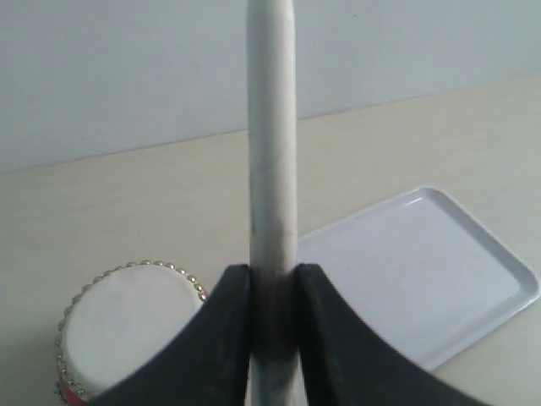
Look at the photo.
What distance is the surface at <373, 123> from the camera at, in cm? 68.6
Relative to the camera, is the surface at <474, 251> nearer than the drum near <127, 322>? No
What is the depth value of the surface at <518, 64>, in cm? 74.9
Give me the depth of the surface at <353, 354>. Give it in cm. 7.3
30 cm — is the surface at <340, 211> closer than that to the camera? No
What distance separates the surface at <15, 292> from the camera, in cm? 47.2
